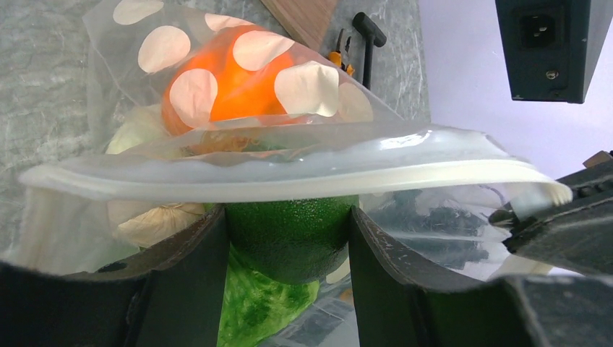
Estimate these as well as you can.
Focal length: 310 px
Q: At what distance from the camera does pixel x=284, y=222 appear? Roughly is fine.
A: It's 0.12 m away.
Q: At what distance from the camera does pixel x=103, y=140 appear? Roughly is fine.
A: It's 0.23 m away.
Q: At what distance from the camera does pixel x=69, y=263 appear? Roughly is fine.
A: It's 0.21 m away.
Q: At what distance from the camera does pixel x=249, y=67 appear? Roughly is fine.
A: It's 0.14 m away.
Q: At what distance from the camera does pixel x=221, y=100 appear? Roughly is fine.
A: It's 0.14 m away.
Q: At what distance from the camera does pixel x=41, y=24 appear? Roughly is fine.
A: It's 0.20 m away.
